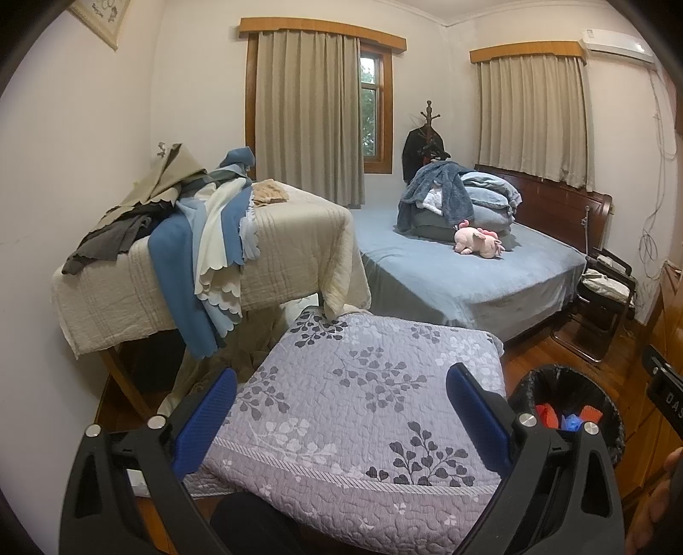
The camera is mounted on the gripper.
[INFO] farther item, the point at column 380, row 143 vs the point at column 178, row 216: point at column 380, row 143
[INFO] farther item, the point at column 370, row 348 vs the point at column 483, row 316: point at column 483, row 316
[INFO] farther item, the point at column 420, row 341 vs the point at column 515, row 167: point at column 515, row 167
[INFO] true distance the point at column 380, row 143 to the point at column 515, row 167 (inches): 62.8
[INFO] true distance the point at column 370, row 348 to the point at column 178, row 216 (inches): 26.3
[INFO] camera-to-point at column 276, row 97 distance (inches): 77.8
